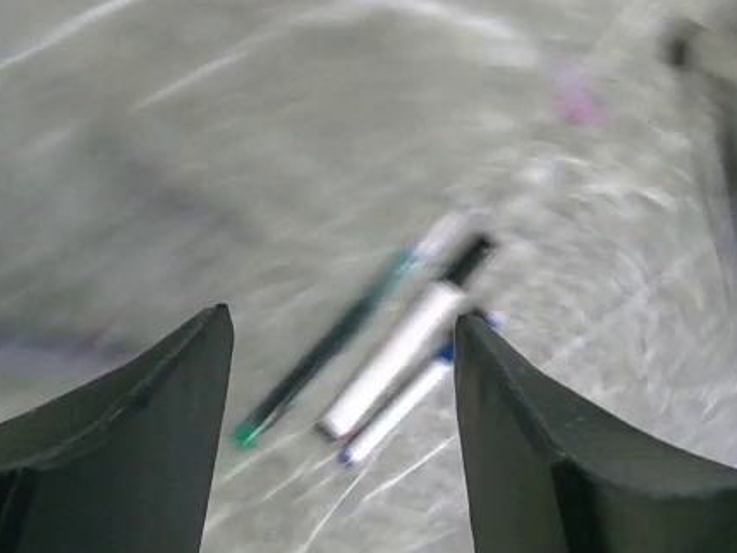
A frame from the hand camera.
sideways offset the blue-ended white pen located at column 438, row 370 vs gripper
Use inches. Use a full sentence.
The lateral move that lines the hand up with the blue-ended white pen located at column 438, row 370 is 1.5 in right.
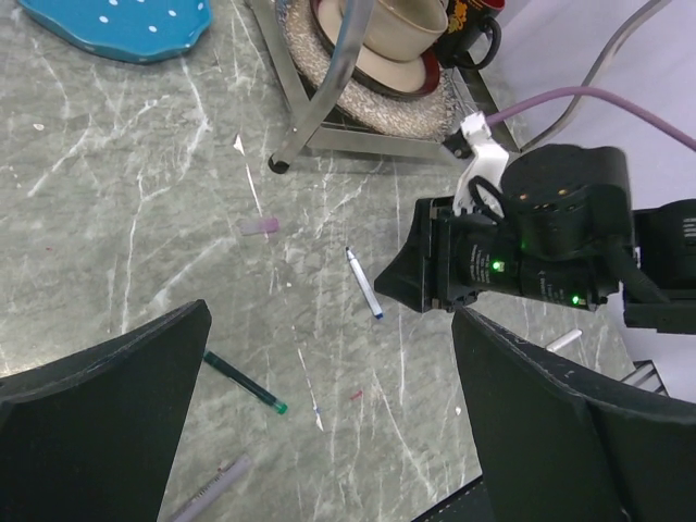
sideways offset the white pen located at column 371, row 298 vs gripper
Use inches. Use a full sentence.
The lateral move that lines the hand up with the white pen located at column 371, row 298 is 1.2 in right.
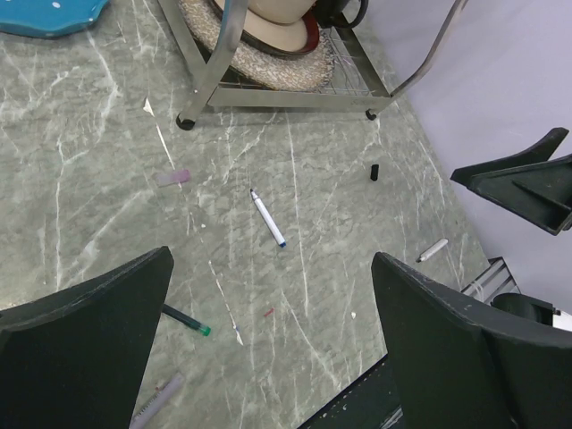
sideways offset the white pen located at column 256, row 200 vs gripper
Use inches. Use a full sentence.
The lateral move that lines the hand up with the white pen located at column 256, row 200 is 1.3 in left.
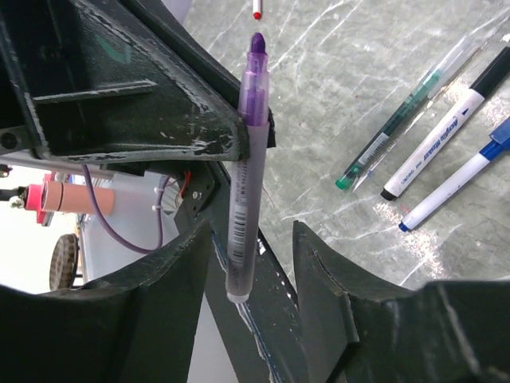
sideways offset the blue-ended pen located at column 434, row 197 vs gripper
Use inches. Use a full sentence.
The lateral move that lines the hand up with the blue-ended pen located at column 434, row 197 is 4.9 in right.
